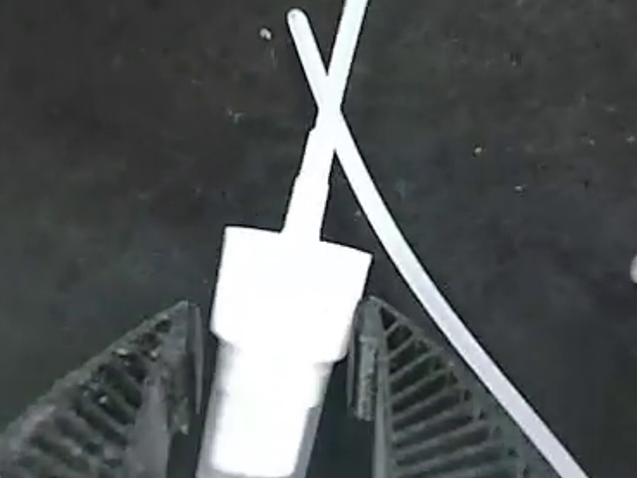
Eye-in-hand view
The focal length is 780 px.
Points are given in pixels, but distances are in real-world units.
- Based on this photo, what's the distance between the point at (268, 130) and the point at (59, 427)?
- 57 mm
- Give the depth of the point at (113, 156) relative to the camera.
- 130 mm
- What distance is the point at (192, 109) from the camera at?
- 129 mm
